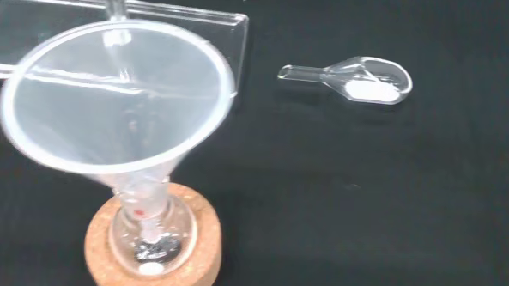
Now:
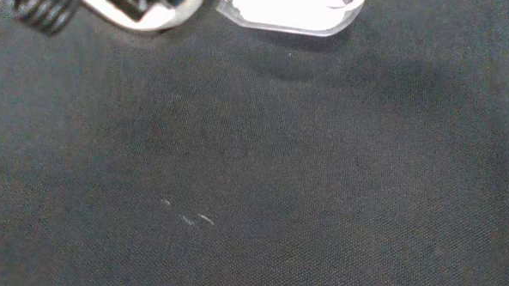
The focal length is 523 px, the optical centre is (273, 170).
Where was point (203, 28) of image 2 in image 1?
[332, 103]
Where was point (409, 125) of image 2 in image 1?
[438, 142]
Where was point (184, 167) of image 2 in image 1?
[341, 165]
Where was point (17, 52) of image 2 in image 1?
[247, 118]
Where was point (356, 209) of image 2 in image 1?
[421, 179]
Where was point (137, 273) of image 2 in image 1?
[333, 208]
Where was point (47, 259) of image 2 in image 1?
[292, 205]
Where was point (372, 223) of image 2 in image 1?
[429, 184]
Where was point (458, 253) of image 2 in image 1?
[468, 194]
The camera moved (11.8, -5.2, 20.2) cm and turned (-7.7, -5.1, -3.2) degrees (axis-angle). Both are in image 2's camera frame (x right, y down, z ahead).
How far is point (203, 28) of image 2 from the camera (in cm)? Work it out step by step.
In image 1: (332, 103)
Lens distortion: small
Without the rotation = (332, 103) rotated by (7.7, 5.1, 3.2) degrees = (388, 33)
Parallax in x = 388 − 203 = 185 px
Pixels from centre = 388 − 273 = 115 px
Depth = (focal length × move right − pixels from centre × move ahead) / parallax = (523 × 11.8 − 115 × 20.2) / 185 = (6171.4 − 2323) / 185 = 3848.4 / 185 = 20.8 cm
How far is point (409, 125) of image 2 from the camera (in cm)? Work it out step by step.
In image 1: (438, 142)
Lens distortion: small
Without the rotation = (438, 142) rotated by (7.7, 5.1, 3.2) degrees = (497, 80)
Parallax in x = 497 − 409 = 88 px
Pixels from centre = 497 − 273 = 224 px
Depth = (focal length × move right − pixels from centre × move ahead) / parallax = (523 × 11.8 − 224 × 20.2) / 88 = (6171.4 − 4524.8) / 88 = 1646.6 / 88 = 18.7 cm
